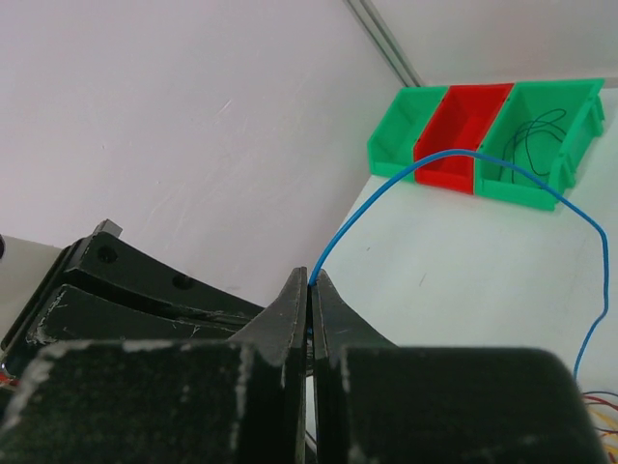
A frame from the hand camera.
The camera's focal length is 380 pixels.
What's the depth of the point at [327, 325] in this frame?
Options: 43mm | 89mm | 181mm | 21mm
89mm
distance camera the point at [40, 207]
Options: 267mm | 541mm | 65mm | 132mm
541mm
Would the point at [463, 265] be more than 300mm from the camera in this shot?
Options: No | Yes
Yes
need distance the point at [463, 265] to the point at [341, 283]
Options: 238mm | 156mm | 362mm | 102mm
238mm
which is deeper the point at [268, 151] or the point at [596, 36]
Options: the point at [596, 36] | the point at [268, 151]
the point at [268, 151]
